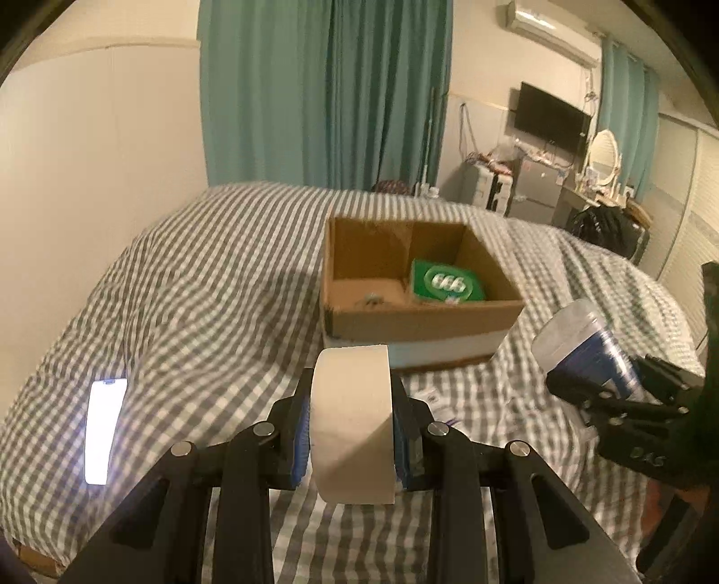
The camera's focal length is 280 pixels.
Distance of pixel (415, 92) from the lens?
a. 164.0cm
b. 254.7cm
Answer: a
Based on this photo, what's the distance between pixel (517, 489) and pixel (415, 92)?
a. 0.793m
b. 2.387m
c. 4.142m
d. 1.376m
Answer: b
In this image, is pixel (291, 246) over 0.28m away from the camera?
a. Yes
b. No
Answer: a
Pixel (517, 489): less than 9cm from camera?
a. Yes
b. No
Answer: a
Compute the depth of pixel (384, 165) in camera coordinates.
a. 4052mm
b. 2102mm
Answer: b
